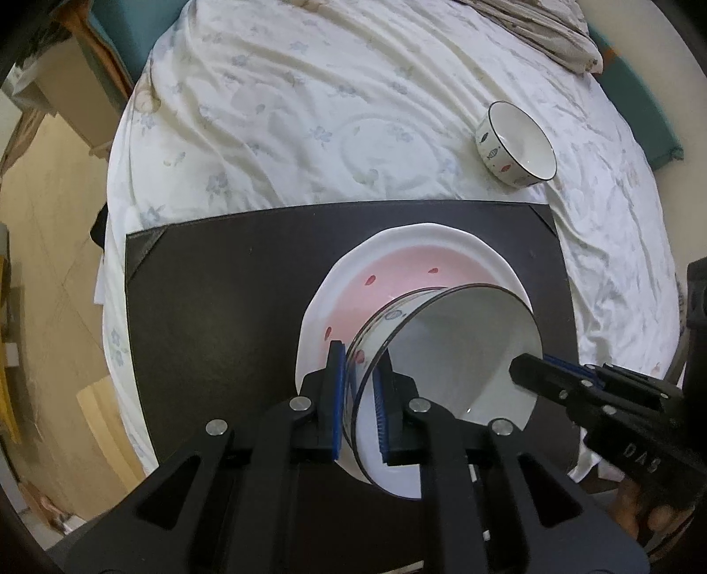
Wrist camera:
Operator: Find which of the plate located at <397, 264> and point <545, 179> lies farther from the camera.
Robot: Point <545, 179>
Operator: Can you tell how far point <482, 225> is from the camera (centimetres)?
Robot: 26.1 cm
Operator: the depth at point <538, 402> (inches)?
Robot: 9.5 in
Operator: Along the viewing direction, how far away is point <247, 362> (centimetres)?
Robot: 19.1 cm
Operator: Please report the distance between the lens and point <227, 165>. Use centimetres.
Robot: 21.2 cm
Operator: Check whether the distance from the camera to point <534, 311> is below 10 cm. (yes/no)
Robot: No
